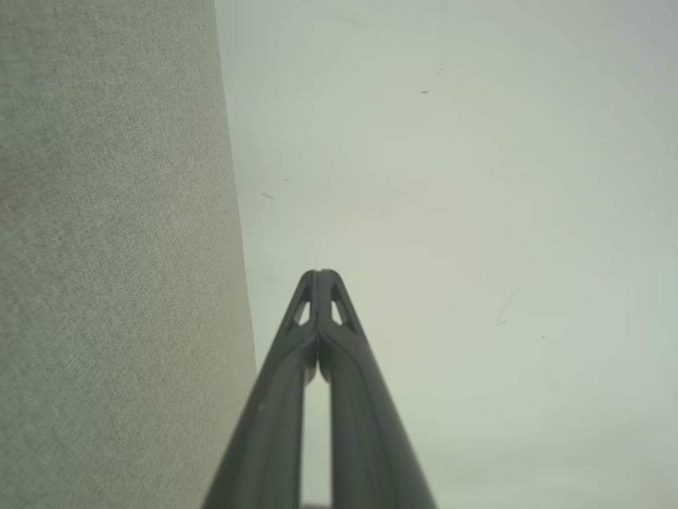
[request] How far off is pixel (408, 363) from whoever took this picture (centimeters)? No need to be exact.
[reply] It's 80 cm away.
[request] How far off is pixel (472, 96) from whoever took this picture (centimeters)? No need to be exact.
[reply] It's 47 cm away.
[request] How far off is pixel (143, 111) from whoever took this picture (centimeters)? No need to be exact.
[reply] It's 15 cm away.
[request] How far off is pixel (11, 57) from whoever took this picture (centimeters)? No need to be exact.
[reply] It's 8 cm away.
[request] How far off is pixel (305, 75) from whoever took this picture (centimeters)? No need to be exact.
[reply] It's 46 cm away.
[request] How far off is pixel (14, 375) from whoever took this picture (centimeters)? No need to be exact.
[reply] It's 10 cm away.
